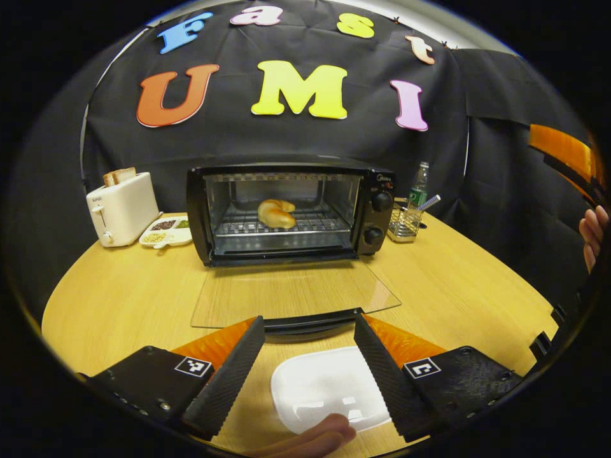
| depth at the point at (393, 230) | 44.3 cm |
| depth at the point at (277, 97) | 54.0 cm |
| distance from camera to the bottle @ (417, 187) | 52.7 cm |
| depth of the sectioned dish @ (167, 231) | 40.7 cm |
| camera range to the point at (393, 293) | 28.2 cm |
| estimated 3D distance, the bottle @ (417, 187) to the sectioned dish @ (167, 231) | 68.7 cm |
